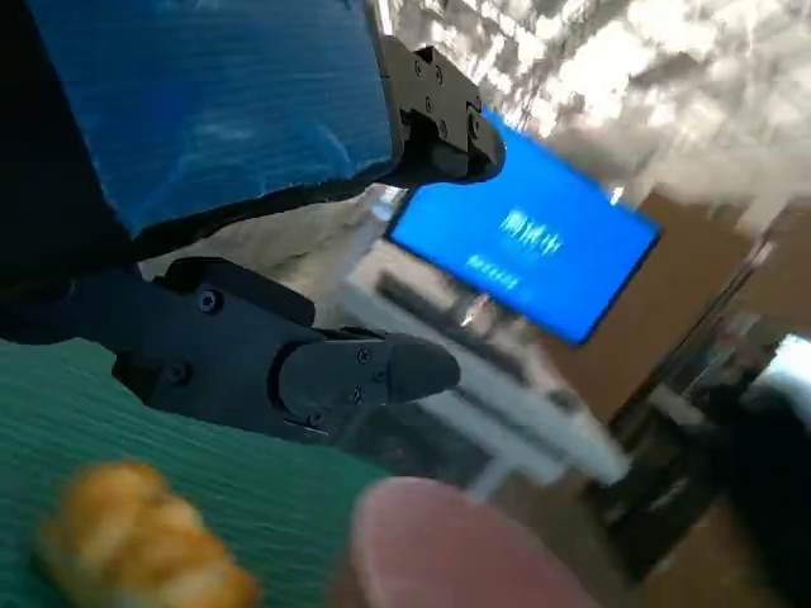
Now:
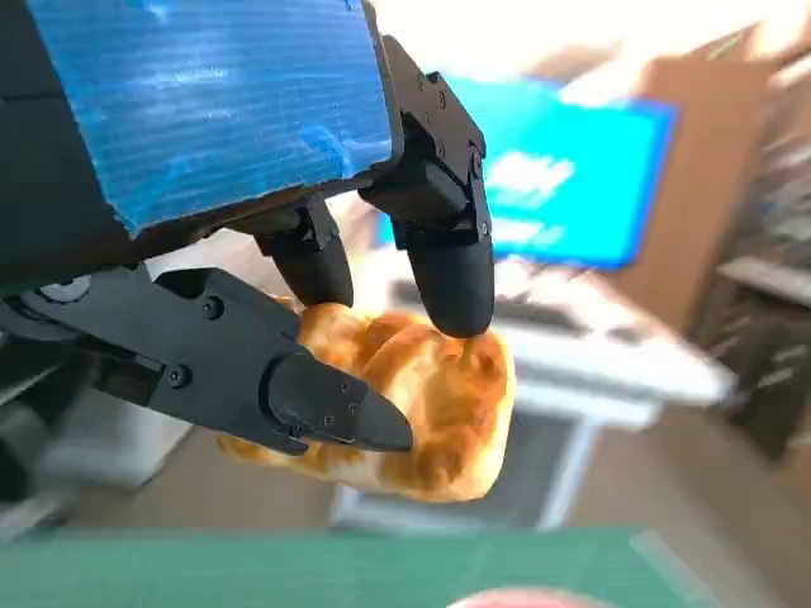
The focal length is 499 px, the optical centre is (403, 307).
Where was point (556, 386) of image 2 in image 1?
[487, 420]
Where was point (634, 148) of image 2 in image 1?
[619, 247]
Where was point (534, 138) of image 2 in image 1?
[544, 206]
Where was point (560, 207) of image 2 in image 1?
[543, 271]
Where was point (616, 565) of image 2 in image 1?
hidden
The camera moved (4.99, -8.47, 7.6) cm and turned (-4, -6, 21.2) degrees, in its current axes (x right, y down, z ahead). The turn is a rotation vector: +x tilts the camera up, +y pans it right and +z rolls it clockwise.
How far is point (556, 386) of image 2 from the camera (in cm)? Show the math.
Same point in image 1: (487, 420)
Lens distortion: small
Corrected for the turn = (487, 420) rotated by (4, 6, -21.2) degrees = (569, 339)
Shift in y = 339 − 386 = -47 px
Pixels from centre = 339 − 307 = 32 px
Depth = (focal length × move down − pixels from centre × move ahead) ÷ shift = (499 × (-8.47) − 32 × 7.6) ÷ (-47) = (-4226.53 − 243.2) ÷ (-47) = -4469.73 ÷ (-47) = 95.1 cm
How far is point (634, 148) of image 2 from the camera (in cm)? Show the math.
Same point in image 1: (619, 247)
Lens distortion: small
Corrected for the turn = (619, 247) rotated by (4, 6, -21.2) degrees = (641, 119)
Shift in y = 119 − 148 = -29 px
Pixels from centre = 119 − 307 = -188 px
Depth = (focal length × move down − pixels from centre × move ahead) ÷ shift = (499 × (-8.47) − (-188) × 7.6) ÷ (-29) = (-4226.53 − (-1428.8)) ÷ (-29) = -2797.73 ÷ (-29) = 96.5 cm
